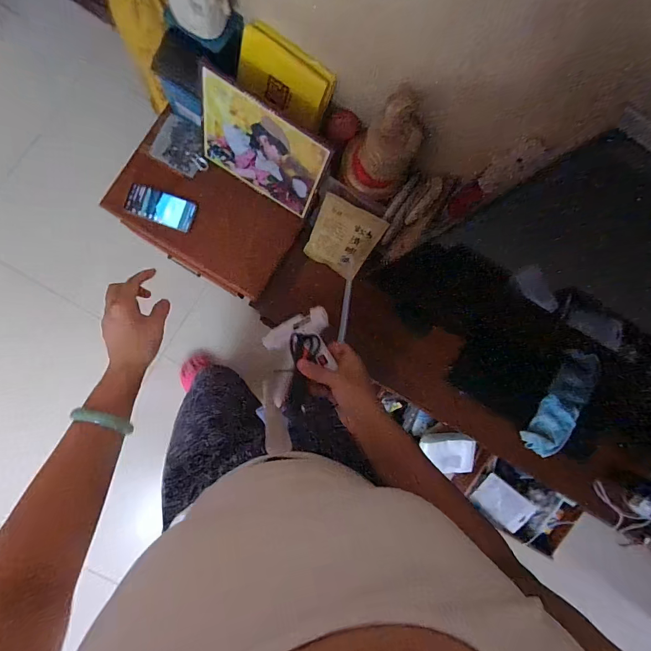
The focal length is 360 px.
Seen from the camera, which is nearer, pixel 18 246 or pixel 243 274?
pixel 243 274

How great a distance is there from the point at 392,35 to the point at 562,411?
1.040 m

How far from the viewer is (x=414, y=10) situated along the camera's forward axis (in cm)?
63.5

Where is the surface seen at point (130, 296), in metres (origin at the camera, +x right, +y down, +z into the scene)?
(-0.254, -0.038, 0.463)

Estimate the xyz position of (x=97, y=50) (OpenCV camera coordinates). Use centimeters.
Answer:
(-90.8, -109.3, 141.2)

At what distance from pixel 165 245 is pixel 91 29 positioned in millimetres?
1115

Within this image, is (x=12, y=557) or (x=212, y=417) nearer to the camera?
(x=12, y=557)

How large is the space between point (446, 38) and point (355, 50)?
18.6 cm

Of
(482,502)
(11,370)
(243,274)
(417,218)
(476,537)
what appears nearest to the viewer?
(476,537)

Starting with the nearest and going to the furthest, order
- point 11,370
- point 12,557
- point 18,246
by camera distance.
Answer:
point 12,557, point 18,246, point 11,370

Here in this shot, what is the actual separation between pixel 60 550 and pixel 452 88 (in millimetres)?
894

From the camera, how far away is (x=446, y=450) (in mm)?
1173

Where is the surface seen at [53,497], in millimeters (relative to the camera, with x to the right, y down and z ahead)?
(-278, 176, 364)

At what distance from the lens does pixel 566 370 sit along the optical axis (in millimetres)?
954

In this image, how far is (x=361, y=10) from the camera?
673 millimetres

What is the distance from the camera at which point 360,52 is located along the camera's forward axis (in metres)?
0.721

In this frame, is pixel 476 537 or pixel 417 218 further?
pixel 417 218

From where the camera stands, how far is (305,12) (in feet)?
2.309

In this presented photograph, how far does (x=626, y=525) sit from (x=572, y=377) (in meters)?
0.641

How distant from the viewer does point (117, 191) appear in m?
0.874

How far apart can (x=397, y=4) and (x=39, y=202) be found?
5.058 ft

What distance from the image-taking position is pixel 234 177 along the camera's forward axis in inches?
35.13

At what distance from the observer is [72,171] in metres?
1.534
